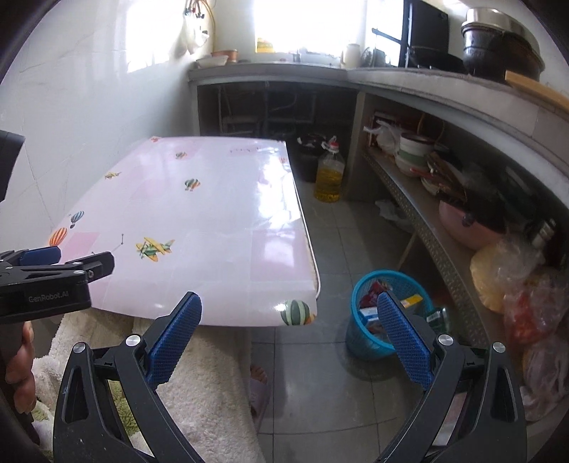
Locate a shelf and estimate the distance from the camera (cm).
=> (427,228), 53.6cm
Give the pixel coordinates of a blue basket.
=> (370,342)
